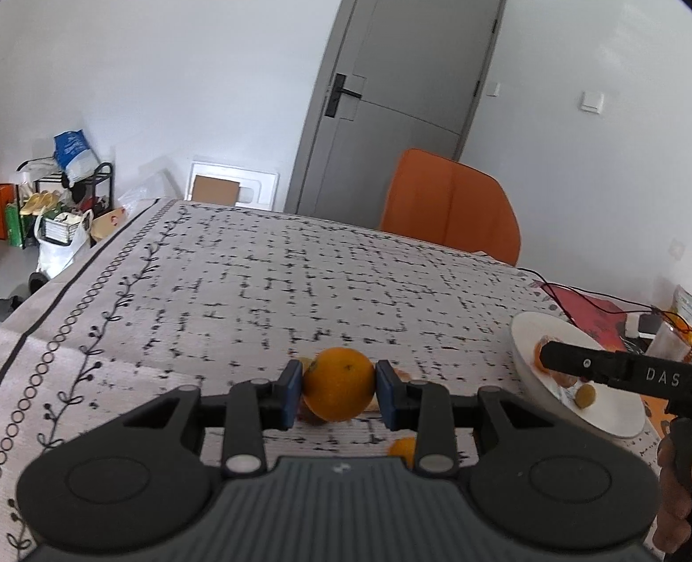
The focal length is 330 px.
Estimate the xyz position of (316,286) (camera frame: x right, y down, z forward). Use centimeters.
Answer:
(-3.1, 0.5, 34.2)

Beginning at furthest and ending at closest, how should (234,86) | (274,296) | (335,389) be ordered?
(234,86), (274,296), (335,389)

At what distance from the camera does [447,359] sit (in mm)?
294

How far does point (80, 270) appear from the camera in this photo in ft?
0.804

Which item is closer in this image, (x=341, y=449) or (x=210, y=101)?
(x=341, y=449)

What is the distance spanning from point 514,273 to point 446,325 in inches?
12.85

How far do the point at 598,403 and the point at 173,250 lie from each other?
1.703ft

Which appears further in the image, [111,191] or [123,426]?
[111,191]

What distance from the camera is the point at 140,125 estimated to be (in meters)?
1.320

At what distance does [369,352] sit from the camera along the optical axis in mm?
273

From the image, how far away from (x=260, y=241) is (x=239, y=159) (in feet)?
4.419

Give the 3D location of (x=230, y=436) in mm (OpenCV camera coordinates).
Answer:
(-27, 36, 67)

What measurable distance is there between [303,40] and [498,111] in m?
1.037

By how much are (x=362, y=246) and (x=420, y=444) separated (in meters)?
0.422

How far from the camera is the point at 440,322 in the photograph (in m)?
0.347

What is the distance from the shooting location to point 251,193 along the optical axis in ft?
5.307

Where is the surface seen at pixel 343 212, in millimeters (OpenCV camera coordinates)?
(-15, -373, 1782)

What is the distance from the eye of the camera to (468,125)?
162.6cm

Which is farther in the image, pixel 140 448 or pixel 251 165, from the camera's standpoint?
pixel 251 165

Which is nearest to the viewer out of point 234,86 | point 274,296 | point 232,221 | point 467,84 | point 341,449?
point 341,449

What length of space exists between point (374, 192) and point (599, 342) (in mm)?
1456

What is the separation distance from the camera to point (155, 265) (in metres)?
0.295

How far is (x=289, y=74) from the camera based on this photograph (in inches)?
53.63
